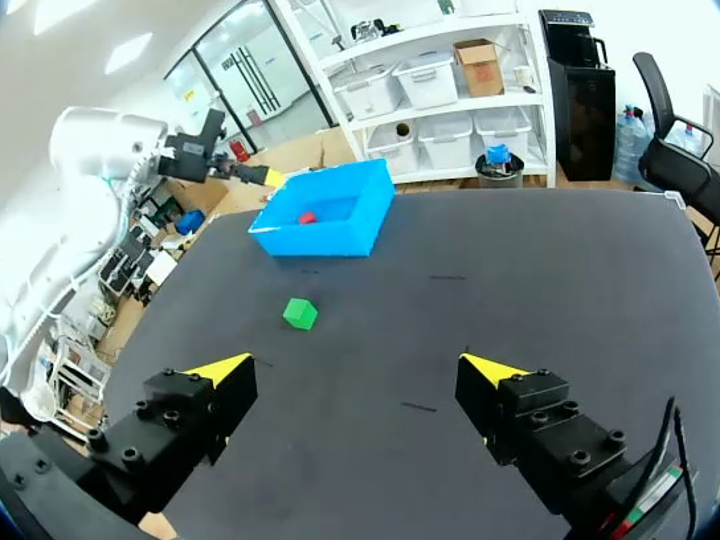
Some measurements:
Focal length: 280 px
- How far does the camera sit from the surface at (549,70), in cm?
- 97.4 centimeters
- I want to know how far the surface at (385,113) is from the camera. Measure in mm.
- 1310 millimeters
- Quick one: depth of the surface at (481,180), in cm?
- 125.9 centimeters
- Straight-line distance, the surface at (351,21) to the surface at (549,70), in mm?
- 1207 millimeters
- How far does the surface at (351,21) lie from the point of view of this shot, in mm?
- 1204 millimeters
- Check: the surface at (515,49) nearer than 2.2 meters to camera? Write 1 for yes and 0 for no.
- 1
